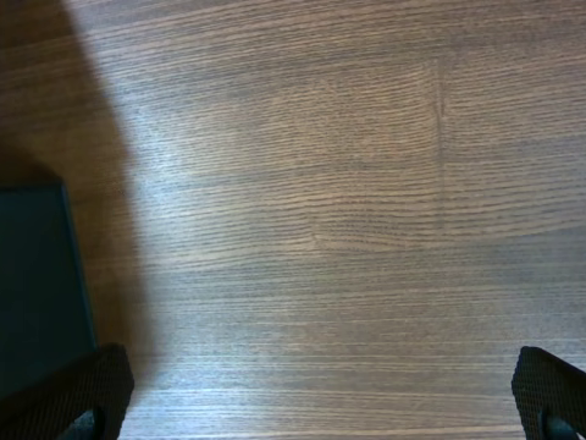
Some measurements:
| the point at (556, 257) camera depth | 8 inches. |
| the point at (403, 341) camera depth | 9 inches. |
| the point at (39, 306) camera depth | 9 inches. |
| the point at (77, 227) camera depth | 11 inches. |
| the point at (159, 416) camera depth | 11 inches. |
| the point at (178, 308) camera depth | 10 inches. |
